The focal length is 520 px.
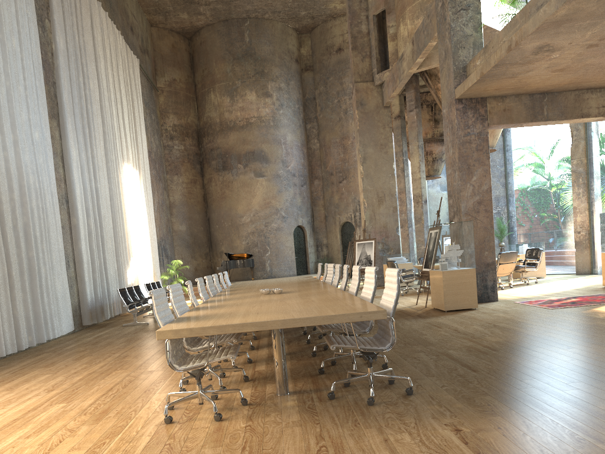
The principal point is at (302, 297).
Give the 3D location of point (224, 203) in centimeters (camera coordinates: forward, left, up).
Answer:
(2326, 348, 422)

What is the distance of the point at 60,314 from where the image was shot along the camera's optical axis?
1002 cm

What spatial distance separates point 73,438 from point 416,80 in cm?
1499

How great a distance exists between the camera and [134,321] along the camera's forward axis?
1142 centimetres

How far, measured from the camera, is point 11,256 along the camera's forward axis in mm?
8254

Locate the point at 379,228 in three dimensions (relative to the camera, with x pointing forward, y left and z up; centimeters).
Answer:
(1675, -247, 222)

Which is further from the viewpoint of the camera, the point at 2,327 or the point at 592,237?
the point at 592,237

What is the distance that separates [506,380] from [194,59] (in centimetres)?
2352

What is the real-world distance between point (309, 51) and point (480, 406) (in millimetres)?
24120

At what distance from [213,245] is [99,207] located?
11.5m

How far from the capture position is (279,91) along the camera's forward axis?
2293cm

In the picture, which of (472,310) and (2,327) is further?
(472,310)

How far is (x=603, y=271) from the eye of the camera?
425 inches

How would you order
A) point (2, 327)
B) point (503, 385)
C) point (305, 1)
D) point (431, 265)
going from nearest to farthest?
point (503, 385) → point (2, 327) → point (305, 1) → point (431, 265)

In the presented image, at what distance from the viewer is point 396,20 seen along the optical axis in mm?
14598

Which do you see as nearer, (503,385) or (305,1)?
(503,385)

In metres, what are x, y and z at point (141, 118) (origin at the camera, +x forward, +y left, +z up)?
(18.19, 5.64, 6.26)

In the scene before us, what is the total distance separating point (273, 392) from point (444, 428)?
1.73 meters

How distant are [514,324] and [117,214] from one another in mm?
11056

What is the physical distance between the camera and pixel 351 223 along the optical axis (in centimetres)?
2387

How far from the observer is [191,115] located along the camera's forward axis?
23771 mm

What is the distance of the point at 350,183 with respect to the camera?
23.4 m

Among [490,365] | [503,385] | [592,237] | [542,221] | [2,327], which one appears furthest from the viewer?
[542,221]
